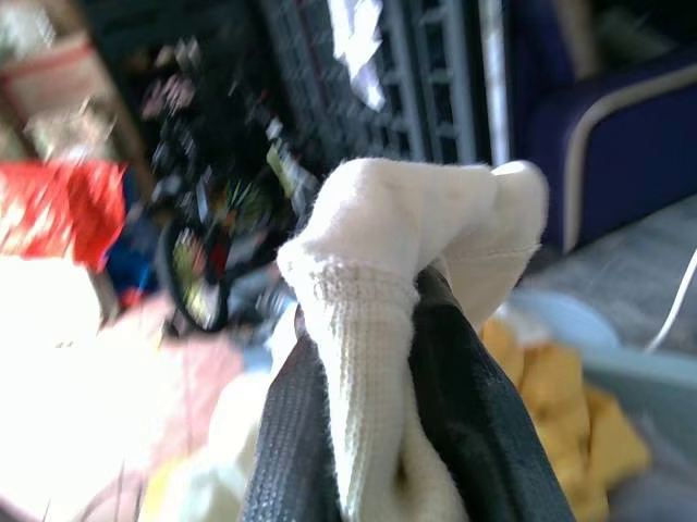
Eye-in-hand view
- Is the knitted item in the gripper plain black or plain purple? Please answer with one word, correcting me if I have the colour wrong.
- White
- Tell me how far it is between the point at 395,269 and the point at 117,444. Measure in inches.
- Approx. 45.1 inches.
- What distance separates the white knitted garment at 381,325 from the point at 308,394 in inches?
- Approx. 0.6 inches.
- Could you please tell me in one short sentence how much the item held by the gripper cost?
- I can't tell its price from the photo.
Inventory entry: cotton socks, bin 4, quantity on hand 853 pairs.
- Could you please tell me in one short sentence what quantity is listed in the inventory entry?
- The listed quantity is 853 pairs.
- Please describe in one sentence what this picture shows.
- A dark gripper holds up a white knitted item that looks like a sock, with a blurry, cluttered room behind it that includes a bicycle-like wheel, a red bag-like item and some yellow fabric.
